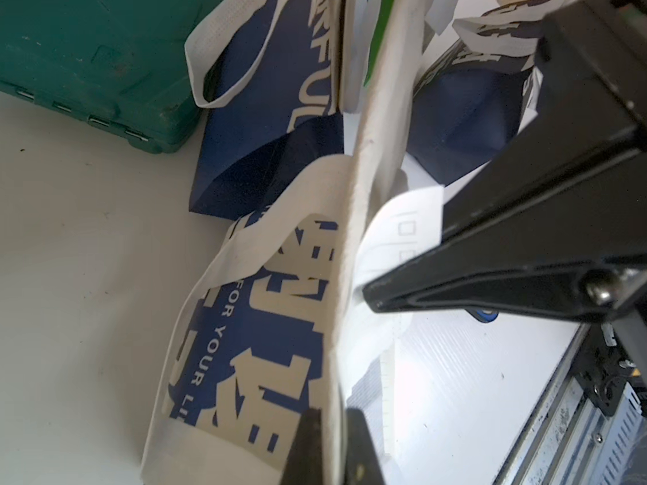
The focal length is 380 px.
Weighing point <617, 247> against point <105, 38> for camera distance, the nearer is point <617, 247>.
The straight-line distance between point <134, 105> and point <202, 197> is 0.078 m.
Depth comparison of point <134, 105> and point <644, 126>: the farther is point <134, 105>.
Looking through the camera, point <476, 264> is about 0.111 m away.
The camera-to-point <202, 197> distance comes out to 0.301 m.
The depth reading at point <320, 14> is 0.194 m.
